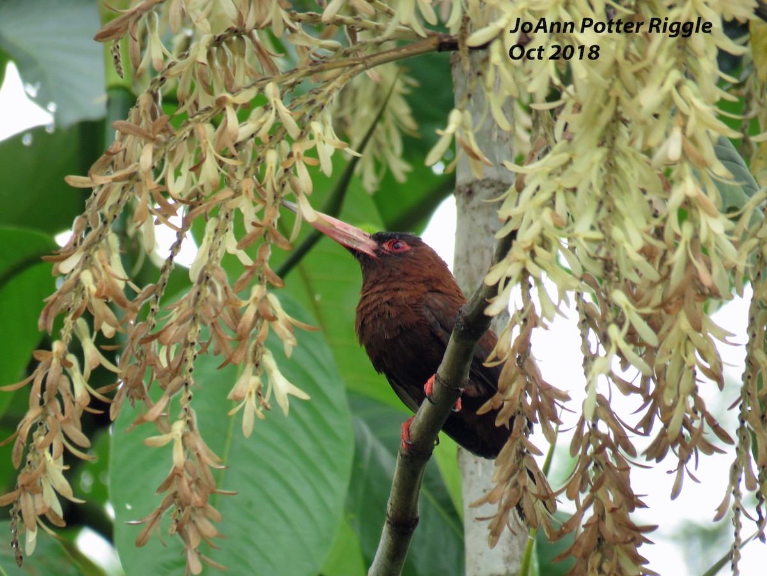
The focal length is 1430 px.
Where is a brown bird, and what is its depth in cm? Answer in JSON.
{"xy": [417, 326], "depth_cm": 62.5}
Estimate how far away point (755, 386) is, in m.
0.44
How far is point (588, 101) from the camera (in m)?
0.39
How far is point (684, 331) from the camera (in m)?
0.40
